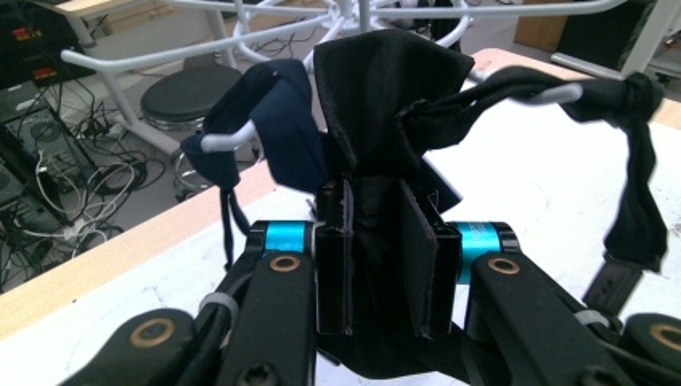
Q1. How far away from the viewer does the dark blue cloth @ (277, 121) sit (cm)? A rough figure will do. Tell me briefly.
A1. Roughly 10 cm from the viewpoint.

Q2. how far is it the dark blue cloth @ (277, 121) to the spot at pixel (307, 44)
[cm] A rough figure will do. Answer in a sentence.
A2. It comes to 240 cm.

Q3. Is the spot at pixel (473, 238) more distant from the camera than 10 cm?
A3. No.

